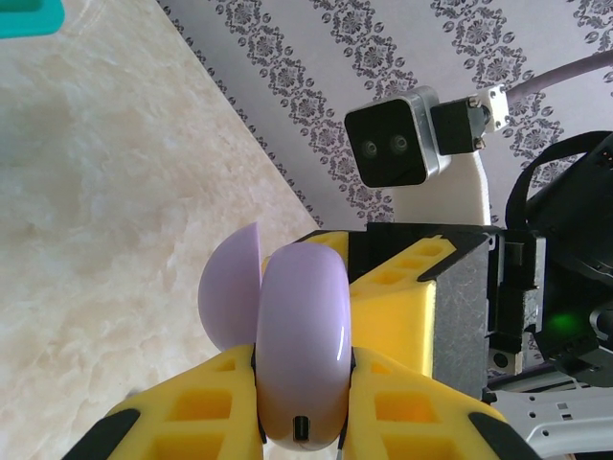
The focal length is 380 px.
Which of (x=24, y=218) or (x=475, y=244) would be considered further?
(x=24, y=218)

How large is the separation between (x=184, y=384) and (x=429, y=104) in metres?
0.152

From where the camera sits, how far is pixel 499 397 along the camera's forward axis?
41.6cm

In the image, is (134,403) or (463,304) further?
(463,304)

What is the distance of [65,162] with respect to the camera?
1.024 ft

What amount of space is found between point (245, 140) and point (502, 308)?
479 millimetres

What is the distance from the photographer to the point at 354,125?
0.612ft

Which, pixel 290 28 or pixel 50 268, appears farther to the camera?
pixel 290 28

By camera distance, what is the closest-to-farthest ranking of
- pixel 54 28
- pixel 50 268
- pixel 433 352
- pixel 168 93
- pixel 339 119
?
pixel 433 352 < pixel 54 28 < pixel 50 268 < pixel 168 93 < pixel 339 119

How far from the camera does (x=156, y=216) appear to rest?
0.364 meters

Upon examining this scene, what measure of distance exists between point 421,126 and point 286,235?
0.385 m

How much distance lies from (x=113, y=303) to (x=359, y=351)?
0.850 feet

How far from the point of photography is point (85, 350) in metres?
0.259

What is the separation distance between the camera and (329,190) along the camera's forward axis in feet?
2.256

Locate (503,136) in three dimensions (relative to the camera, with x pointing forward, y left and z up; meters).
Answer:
(0.570, -0.310, 0.147)

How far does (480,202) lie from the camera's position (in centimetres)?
17.5

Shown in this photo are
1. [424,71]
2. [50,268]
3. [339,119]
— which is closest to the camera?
[50,268]

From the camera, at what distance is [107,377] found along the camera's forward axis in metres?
0.261

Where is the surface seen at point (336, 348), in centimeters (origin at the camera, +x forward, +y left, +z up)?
(7.3, -0.7, -2.2)

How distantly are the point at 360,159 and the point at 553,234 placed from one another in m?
0.111

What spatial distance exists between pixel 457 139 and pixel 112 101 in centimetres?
35.7

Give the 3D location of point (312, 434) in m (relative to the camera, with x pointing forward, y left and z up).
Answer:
(0.075, -0.003, -0.040)

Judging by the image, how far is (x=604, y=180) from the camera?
0.594 feet
